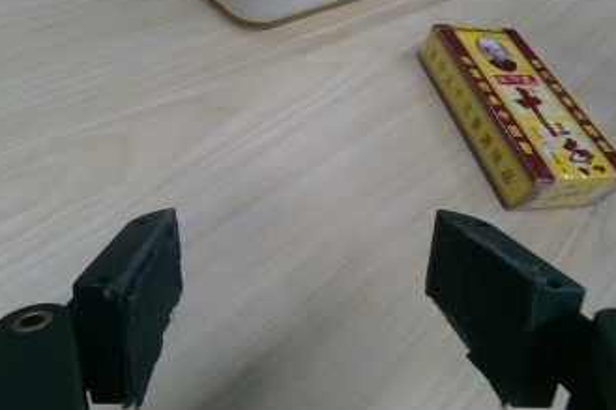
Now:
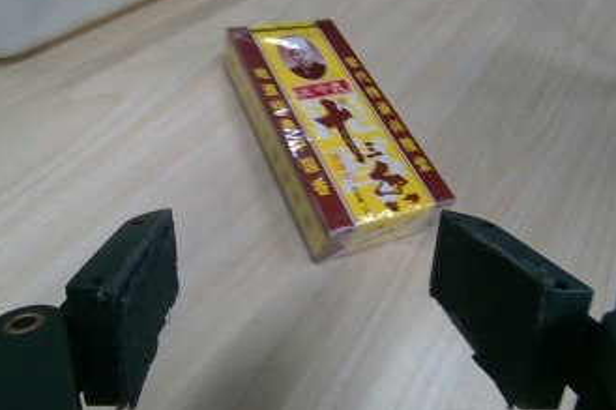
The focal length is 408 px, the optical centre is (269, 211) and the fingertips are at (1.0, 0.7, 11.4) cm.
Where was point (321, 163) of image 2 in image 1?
[523, 131]
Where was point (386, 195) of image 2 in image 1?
[578, 163]
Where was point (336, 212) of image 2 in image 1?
[540, 166]
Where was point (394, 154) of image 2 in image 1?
[580, 135]
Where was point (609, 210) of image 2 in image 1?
out of view
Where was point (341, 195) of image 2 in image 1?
[542, 156]
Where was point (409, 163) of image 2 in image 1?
[593, 144]
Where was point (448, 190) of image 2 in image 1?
out of view
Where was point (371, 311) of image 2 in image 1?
[553, 255]
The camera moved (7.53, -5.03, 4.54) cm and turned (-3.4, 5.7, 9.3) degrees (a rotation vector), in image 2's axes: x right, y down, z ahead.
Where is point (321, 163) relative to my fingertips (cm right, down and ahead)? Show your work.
Same point in image 1: (523, 131)
Lens distortion: small
With the camera's turn undone = (523, 131) rotated by (3.4, -5.7, -9.3) degrees = (456, 75)
Parallax in x = 456 − 321 = 135 px
Pixels from centre = 456 − 269 = 187 px
Depth = (focal length × move right − pixels from centre × move ahead) ÷ parallax = (408 × 7.53 − 187 × 4.54) ÷ 135 = (3072.24 − 848.98) ÷ 135 = 2223.26 ÷ 135 = 16.5 cm
Right of the camera = (x − centre x) × depth ÷ focal length = (321 − 269) × 16.5 ÷ 408 = 2.1 cm
Down from the camera = (y − centre y) × depth ÷ focal length = (163 − 211) × 16.5 ÷ 408 = -1.9 cm
Offset = (right, down, depth) − fingertips = (2.1, -1.9, 16.5) − (1.0, 0.7, 11.4) = (1.1, -2.6, 5.1) cm
Is that point where the fingertips would close? no
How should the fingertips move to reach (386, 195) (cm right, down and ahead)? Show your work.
Same point in image 1: (578, 163)
Lens distortion: small
With the camera's turn undone = (578, 163) rotated by (3.4, -5.7, -9.3) degrees = (509, 99)
Parallax in x = 509 − 386 = 123 px
Pixels from centre = 509 − 269 = 240 px
Depth = (focal length × move right − pixels from centre × move ahead) ÷ parallax = (408 × 7.53 − 240 × 4.54) ÷ 123 = (3072.24 − 1089.6) ÷ 123 = 1982.64 ÷ 123 = 16.1 cm
Right of the camera = (x − centre x) × depth ÷ focal length = (386 − 269) × 16.1 ÷ 408 = 4.6 cm
Down from the camera = (y − centre y) × depth ÷ focal length = (195 − 211) × 16.1 ÷ 408 = -0.6 cm
Offset = (right, down, depth) − fingertips = (4.6, -0.6, 16.1) − (1.0, 0.7, 11.4) = (3.6, -1.3, 4.7) cm
Is that point where the fingertips would close? no
